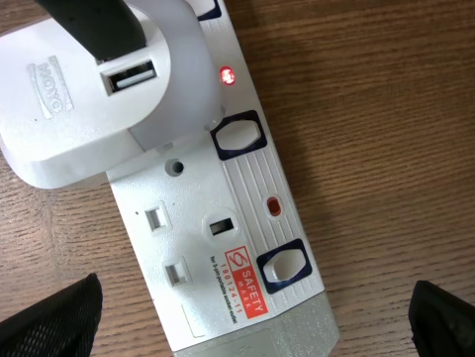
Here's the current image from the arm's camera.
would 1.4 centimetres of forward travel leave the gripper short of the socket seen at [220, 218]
Yes
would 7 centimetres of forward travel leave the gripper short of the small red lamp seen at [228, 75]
No
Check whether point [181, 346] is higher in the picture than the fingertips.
No
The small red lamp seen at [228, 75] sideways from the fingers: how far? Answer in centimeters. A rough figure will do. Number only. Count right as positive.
-1
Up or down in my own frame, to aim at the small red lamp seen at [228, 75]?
up
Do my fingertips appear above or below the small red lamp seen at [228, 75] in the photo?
Below
